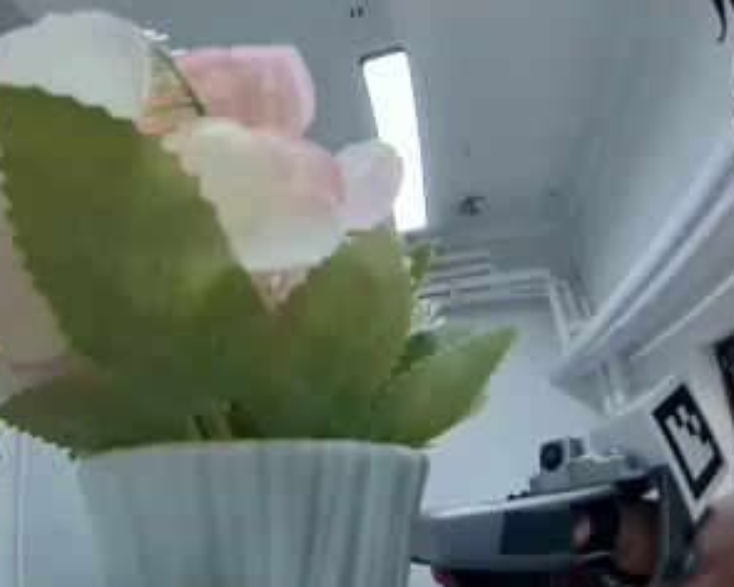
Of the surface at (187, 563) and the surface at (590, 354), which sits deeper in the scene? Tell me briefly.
The surface at (590, 354) sits farther back.

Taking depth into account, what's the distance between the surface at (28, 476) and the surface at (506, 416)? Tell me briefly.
Straight line: 10.6 ft.

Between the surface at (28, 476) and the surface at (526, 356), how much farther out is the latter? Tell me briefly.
7.2 ft farther.

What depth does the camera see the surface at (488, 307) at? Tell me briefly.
Maybe 10.9 ft.

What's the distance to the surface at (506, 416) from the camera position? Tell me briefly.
Approximately 9.8 ft.

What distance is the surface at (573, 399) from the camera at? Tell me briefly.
Close to 10.0 ft.

